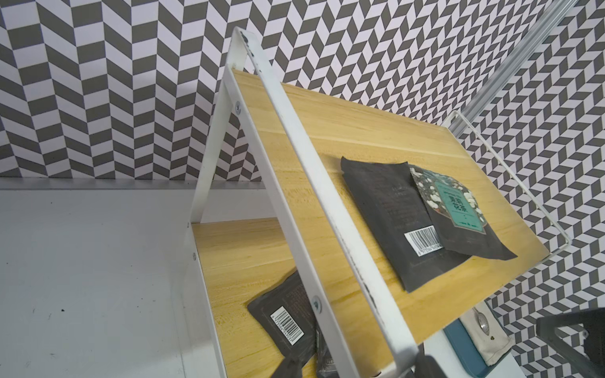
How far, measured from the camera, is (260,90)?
0.189m

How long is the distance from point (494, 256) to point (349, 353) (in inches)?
6.57

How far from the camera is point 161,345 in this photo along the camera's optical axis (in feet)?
1.222

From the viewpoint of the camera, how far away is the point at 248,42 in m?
0.185

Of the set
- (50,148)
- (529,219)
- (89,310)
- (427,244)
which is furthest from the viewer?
(529,219)

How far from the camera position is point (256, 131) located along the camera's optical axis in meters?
0.163

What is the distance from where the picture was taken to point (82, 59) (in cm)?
36.3

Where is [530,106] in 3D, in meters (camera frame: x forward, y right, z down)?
(0.623, 0.589, -0.200)

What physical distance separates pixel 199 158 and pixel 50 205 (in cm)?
20.7

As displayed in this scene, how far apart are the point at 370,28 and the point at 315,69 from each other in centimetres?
11.4

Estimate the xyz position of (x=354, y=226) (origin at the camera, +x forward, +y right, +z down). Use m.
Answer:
(0.147, 0.030, 0.020)

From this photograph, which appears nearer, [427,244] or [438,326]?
[438,326]

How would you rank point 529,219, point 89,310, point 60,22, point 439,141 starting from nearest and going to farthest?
point 439,141 < point 60,22 < point 89,310 < point 529,219

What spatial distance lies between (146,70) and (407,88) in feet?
1.619

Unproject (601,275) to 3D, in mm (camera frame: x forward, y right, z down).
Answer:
(508, 681, 183)

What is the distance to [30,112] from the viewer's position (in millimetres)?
387

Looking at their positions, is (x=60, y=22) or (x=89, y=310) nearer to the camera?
(x=60, y=22)

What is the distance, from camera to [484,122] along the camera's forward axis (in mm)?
719

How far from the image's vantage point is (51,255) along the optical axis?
0.394m

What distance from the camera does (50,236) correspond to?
0.407m

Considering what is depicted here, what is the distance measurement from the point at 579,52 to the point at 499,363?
703mm

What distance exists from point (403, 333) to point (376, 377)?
1.9 cm

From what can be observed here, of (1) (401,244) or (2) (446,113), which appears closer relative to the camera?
(1) (401,244)
